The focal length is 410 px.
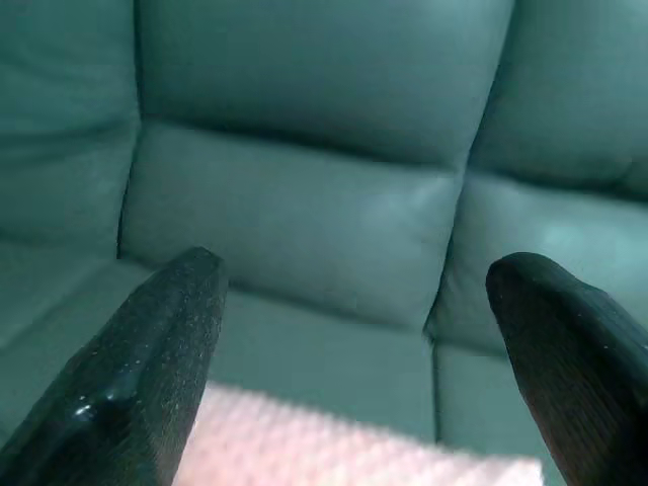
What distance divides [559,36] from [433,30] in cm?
15.3

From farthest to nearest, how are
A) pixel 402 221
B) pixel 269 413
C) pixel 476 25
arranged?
pixel 402 221 > pixel 476 25 > pixel 269 413

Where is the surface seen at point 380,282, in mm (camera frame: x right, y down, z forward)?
(80, 67, 606)

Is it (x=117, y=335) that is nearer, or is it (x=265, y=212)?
(x=117, y=335)

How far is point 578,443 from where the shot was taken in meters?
0.067

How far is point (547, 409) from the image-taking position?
76 millimetres

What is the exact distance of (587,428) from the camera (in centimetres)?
6.5

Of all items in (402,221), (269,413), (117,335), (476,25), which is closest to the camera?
(117,335)

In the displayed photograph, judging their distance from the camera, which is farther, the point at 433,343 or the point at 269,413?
the point at 433,343

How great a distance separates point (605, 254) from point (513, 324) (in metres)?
0.580

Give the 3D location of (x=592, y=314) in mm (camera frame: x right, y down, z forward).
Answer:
(44, 13, 68)

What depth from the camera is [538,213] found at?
1.924 ft

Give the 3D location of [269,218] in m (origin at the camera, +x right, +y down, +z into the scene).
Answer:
(-0.081, -0.028, 0.597)

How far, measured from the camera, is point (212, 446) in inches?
12.64

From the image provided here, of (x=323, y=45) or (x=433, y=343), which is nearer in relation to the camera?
(x=323, y=45)

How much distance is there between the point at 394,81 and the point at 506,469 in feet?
1.459

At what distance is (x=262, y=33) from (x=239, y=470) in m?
0.487

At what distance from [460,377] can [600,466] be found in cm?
54.9

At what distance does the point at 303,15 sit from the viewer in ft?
1.677

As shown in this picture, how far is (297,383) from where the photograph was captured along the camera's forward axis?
49.2 centimetres

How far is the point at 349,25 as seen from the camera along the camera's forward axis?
1.668 ft

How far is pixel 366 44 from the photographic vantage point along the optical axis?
0.514 metres

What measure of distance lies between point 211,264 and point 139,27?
2.012 feet
